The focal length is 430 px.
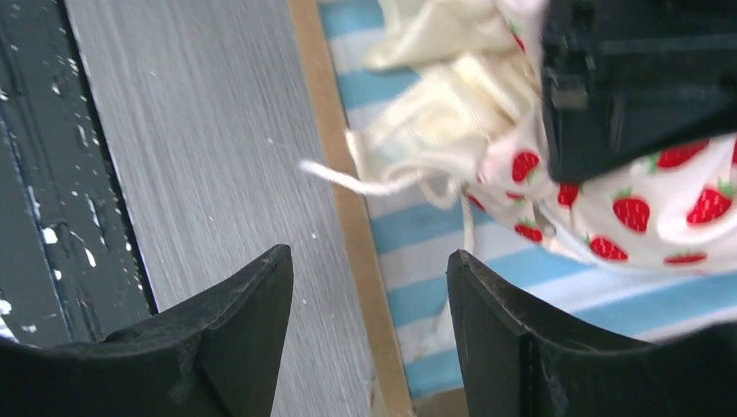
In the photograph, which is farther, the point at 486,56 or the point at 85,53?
the point at 85,53

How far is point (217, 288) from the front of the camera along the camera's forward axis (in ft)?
0.348

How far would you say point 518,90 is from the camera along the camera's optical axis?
0.196m

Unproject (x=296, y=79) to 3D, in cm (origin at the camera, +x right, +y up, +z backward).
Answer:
(-5.3, 9.5, -32.0)

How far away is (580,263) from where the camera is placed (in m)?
0.230

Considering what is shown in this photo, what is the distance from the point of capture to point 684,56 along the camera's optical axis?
110 mm

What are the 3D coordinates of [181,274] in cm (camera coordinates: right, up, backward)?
(-13.9, -4.9, -32.4)

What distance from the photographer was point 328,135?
0.200 meters

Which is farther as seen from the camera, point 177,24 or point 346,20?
point 177,24

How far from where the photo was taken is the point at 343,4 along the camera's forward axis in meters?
0.222

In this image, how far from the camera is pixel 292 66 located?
320 mm

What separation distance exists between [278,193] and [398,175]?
0.148 m

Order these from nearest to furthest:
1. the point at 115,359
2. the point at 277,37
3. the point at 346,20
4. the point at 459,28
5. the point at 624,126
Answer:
the point at 115,359
the point at 624,126
the point at 459,28
the point at 346,20
the point at 277,37

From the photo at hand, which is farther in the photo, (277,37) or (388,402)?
(277,37)

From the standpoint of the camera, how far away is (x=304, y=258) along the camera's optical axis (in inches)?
12.73

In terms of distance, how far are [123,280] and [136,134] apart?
109mm

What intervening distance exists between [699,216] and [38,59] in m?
0.422

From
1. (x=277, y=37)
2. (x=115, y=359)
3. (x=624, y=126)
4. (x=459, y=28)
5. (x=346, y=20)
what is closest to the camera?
(x=115, y=359)

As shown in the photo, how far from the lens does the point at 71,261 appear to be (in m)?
0.323

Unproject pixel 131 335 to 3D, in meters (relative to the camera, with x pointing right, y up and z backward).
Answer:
(-0.042, -0.023, -0.078)

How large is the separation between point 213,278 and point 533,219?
0.231 meters

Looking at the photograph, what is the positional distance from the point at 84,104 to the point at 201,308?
304mm

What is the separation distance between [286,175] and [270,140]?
0.028 m
